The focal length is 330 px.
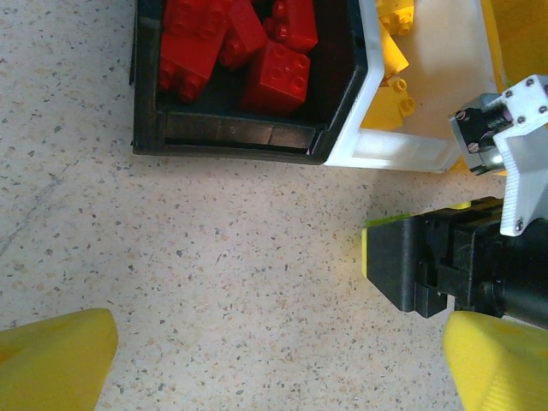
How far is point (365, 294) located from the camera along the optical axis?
0.837ft

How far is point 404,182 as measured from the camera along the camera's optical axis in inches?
11.57

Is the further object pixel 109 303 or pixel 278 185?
pixel 278 185

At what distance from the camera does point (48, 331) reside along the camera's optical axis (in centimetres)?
7.5

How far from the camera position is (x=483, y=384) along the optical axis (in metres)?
0.076

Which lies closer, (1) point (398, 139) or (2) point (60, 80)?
(2) point (60, 80)

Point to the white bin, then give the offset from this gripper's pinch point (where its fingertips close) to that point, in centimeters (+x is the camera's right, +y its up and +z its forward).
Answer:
(394,148), offset (8.5, 7.5, 14.5)

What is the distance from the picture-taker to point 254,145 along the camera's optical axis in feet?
0.641

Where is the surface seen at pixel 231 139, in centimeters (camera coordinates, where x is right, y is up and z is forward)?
(-2.4, 3.7, 18.7)

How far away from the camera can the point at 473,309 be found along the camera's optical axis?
0.165 metres

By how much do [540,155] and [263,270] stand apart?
166 mm

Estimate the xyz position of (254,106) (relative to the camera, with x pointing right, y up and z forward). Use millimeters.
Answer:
(-13, 65, 220)

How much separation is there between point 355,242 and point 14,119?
23.1cm

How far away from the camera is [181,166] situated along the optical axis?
210 millimetres

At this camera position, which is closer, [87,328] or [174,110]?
[87,328]

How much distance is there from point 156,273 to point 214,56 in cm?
13.1

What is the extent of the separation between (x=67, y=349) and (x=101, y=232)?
12.2 cm

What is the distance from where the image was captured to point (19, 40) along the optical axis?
183mm
